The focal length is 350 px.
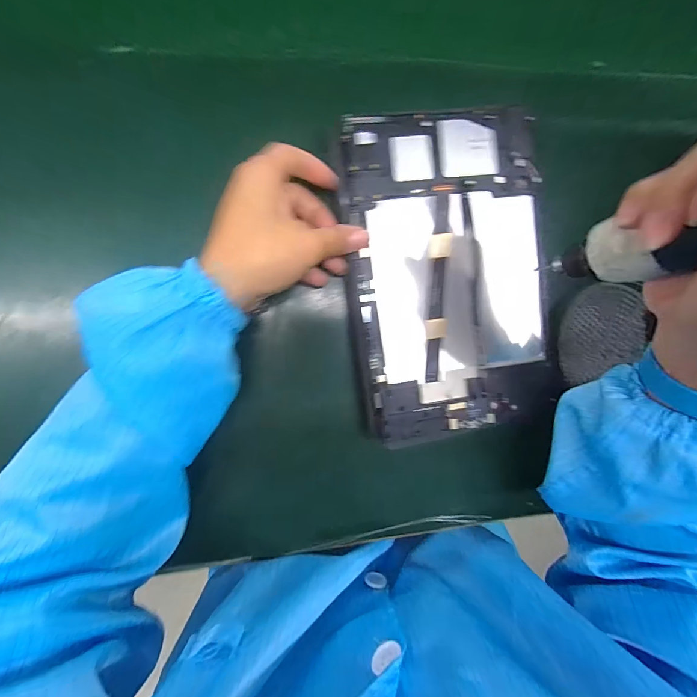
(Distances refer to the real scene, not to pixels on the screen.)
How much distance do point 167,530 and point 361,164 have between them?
29.1 centimetres

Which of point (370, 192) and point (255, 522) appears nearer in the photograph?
point (370, 192)

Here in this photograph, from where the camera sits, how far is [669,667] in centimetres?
19.6

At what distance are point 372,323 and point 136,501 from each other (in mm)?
191

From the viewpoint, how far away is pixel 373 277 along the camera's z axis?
0.26 m

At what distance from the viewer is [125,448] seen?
0.20 m

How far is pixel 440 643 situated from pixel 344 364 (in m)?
0.20

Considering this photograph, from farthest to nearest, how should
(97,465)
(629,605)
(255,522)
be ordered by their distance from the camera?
(255,522) → (629,605) → (97,465)

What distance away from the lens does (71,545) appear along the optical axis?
0.20 meters

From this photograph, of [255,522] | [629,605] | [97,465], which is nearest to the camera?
[97,465]

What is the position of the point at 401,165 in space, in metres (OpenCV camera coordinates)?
(0.039, -0.135, 0.259)

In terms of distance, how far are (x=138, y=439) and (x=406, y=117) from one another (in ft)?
0.92

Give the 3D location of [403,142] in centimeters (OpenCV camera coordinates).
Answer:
(4.1, -15.2, 25.8)

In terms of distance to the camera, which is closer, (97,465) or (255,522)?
(97,465)

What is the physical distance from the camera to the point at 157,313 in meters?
0.19

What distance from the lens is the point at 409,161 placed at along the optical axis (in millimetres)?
259

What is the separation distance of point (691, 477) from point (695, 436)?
2.3 centimetres

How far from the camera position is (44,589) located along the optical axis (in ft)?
0.60

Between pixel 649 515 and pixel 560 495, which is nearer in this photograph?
pixel 649 515

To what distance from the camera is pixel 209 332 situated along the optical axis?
0.628ft

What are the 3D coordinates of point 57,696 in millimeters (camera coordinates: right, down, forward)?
(-132, 158, 165)

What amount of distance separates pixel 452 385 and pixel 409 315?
65 millimetres

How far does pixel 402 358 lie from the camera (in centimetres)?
27.2
